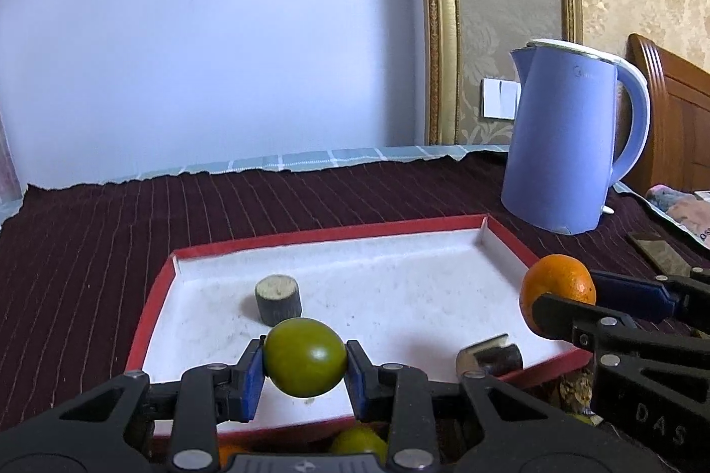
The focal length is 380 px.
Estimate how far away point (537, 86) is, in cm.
34.4
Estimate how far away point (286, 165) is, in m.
0.628
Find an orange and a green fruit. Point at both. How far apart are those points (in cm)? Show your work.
Orange: pixel (563, 276), depth ≈ 14.8 cm
Green fruit: pixel (303, 354), depth ≈ 12.7 cm
Offset in the image plane ≈ 12.6 cm
Depth offset = 14.8 − 12.7 = 2.1 cm
Distance = √(offset in the image plane² + depth offset²) = √(12.6² + 2.1²) = 12.8 cm
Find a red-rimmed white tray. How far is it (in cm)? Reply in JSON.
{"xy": [418, 290], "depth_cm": 30.9}
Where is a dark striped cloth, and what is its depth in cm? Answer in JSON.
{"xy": [40, 324], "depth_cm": 29.4}
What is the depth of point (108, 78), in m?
0.797
